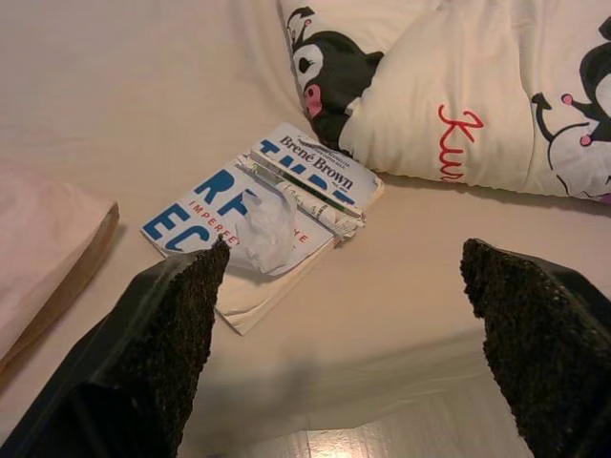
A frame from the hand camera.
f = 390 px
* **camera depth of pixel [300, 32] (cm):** 48.3
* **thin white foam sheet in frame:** N
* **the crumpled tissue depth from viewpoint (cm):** 36.6
